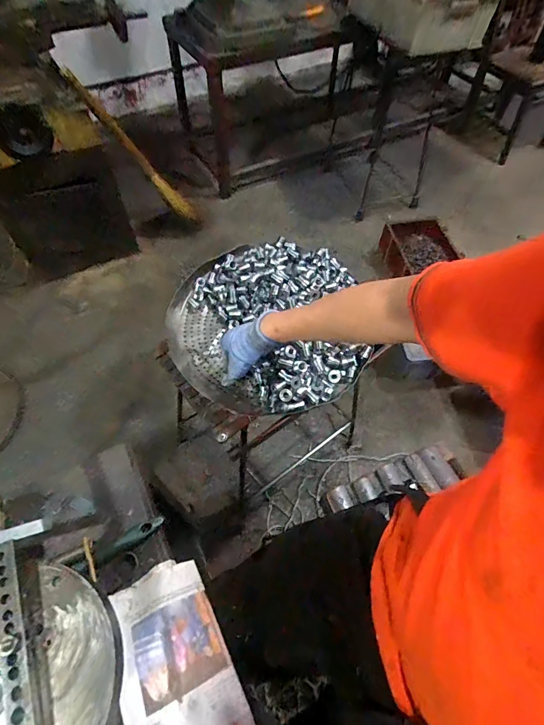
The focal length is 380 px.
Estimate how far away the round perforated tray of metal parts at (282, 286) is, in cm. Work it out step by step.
Endpoints: (168, 349), (381, 349)
Physical span ≈ 39.6 cm
Span in the image = 381 − 168 = 213 px
Distance from the camera = focal length × physical span / span in the image = 380 × 39.6 / 213 = 70.6 cm
